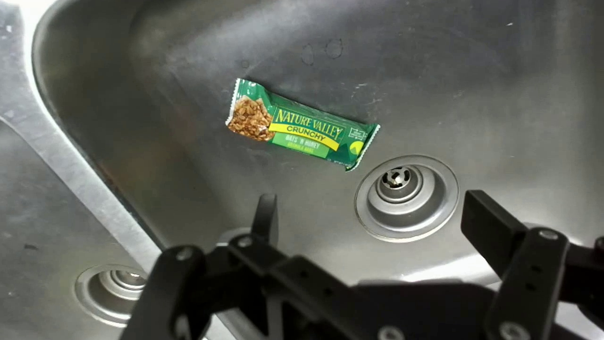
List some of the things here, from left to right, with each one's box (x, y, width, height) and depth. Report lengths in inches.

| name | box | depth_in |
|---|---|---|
| stainless steel sink | [0, 0, 604, 284] | 10.1 |
| metal sink drain | [75, 265, 71, 62] | 18.4 |
| green granola bar | [226, 78, 154, 93] | 12.2 |
| metal sink drain | [355, 155, 104, 87] | 16.0 |

